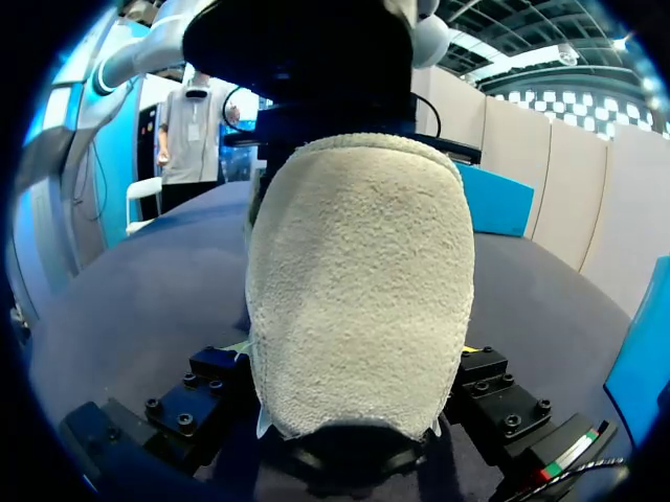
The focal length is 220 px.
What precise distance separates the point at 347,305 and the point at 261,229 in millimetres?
36

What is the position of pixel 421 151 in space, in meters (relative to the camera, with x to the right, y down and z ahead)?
(0.022, -0.033, 0.060)

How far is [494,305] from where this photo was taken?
0.196 meters

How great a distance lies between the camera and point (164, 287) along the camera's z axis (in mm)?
170

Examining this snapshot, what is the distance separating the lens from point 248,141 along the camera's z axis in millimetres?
100

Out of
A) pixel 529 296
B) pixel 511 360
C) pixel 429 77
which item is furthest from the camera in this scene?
pixel 429 77

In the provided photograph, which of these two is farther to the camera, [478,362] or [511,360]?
[511,360]

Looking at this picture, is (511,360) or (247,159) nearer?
(511,360)

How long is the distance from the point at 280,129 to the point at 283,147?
0.012 metres

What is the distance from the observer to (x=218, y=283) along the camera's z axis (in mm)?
192

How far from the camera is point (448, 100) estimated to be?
4.838ft

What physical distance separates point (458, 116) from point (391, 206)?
224.1 centimetres

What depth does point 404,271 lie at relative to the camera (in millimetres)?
56

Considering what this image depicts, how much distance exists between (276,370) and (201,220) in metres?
0.422

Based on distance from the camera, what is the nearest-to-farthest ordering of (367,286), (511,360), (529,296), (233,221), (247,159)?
(367,286)
(511,360)
(529,296)
(233,221)
(247,159)

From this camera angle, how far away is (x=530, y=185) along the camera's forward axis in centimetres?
164.2

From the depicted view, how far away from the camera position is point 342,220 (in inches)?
2.23

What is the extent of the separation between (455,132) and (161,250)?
222.4 centimetres

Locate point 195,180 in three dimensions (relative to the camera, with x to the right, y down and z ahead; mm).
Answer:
(-913, -456, 1015)

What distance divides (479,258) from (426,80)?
1.922m

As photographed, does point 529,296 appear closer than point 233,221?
Yes

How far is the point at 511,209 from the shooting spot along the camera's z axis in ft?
1.405

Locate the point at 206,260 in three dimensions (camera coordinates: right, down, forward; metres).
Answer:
(-0.174, 0.004, 0.228)
